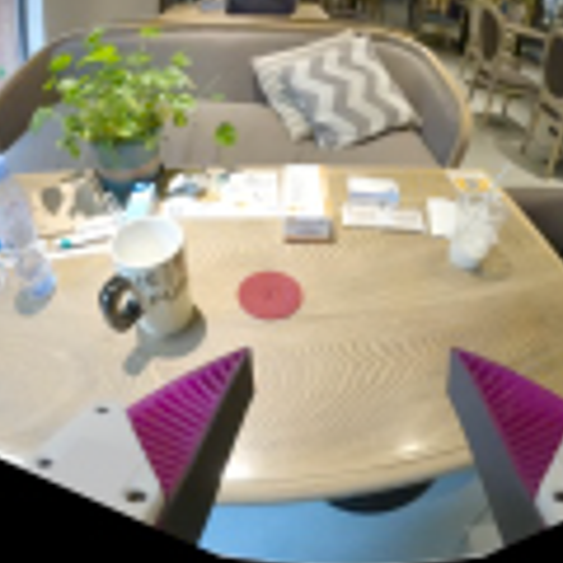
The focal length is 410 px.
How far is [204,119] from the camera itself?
1.431m

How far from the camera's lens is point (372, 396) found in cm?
46.5

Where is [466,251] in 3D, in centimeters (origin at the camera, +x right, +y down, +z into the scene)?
(28.9, -4.1, 59.8)

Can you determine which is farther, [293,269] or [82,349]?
[293,269]

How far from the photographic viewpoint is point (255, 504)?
1.279 feet

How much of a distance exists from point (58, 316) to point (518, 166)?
284.1cm

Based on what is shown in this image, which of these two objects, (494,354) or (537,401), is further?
(494,354)

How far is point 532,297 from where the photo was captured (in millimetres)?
567

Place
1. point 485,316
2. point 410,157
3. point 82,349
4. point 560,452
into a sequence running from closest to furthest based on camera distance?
point 560,452
point 82,349
point 485,316
point 410,157

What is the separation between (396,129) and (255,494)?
1383mm

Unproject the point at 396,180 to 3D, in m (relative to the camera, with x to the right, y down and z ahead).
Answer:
(0.235, -0.205, 0.801)

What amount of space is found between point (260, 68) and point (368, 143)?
1.679 ft

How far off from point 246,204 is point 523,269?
0.503 metres

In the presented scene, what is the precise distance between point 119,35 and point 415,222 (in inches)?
57.54

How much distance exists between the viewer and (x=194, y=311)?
552 mm

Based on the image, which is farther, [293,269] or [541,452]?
[293,269]

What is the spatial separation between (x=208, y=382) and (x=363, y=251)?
1.793 ft

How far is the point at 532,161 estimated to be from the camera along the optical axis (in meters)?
2.480

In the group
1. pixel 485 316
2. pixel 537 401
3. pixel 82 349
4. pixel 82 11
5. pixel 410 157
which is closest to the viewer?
pixel 537 401

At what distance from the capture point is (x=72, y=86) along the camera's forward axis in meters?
0.549

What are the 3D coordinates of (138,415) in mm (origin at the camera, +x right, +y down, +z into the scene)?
(-42, 40, 109)

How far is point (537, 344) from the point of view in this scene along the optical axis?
500 mm

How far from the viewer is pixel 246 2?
1829 millimetres
